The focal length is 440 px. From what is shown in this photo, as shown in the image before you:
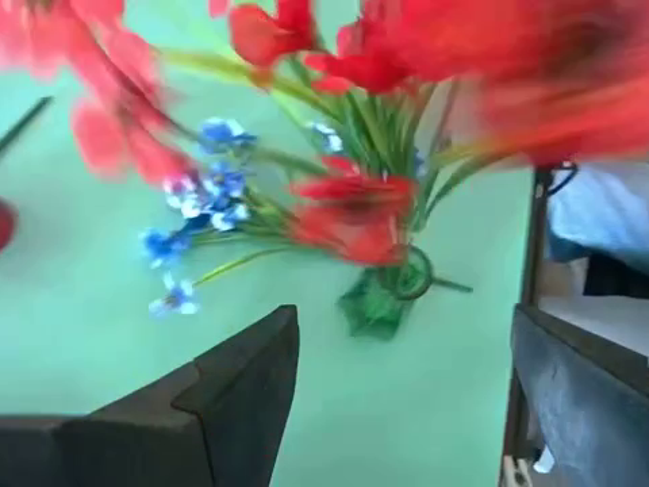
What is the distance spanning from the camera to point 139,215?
0.409 meters

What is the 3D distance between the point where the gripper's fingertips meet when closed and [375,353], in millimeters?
287

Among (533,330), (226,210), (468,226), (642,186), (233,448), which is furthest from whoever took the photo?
(642,186)

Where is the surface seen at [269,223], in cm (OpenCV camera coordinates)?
(-4.6, -1.7, 38.5)

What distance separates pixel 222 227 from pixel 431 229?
196 millimetres

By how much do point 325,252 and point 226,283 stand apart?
9.1 centimetres

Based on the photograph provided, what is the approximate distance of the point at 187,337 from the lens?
37.9 cm

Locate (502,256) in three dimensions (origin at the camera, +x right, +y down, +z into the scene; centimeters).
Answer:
(17.7, 1.3, 41.9)

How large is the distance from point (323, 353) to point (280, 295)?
64 millimetres

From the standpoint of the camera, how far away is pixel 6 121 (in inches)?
16.82

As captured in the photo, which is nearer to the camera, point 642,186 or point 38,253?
point 38,253

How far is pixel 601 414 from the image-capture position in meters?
0.068

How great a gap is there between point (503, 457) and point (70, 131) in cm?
49.0

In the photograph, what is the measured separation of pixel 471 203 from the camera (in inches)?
17.07

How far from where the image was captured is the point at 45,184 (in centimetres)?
41.2

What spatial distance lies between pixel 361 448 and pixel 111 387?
208mm

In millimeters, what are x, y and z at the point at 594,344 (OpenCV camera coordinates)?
(51, 19, 78)

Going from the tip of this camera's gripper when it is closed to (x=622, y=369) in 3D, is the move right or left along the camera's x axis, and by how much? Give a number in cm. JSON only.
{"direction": "right", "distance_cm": 2.7}

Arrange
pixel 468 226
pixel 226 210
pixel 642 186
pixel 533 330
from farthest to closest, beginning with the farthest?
pixel 642 186 → pixel 468 226 → pixel 226 210 → pixel 533 330

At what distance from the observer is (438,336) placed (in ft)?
1.286

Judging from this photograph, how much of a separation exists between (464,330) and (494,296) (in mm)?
46

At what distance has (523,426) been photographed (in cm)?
37.3

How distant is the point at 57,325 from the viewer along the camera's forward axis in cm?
37.7

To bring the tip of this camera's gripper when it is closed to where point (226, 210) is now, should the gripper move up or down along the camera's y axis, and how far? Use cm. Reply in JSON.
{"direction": "up", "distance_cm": 4.7}

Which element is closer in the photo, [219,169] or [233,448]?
[233,448]

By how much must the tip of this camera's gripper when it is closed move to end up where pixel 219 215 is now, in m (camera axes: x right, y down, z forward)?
(-0.106, -0.043, 0.264)

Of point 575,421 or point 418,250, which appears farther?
point 418,250
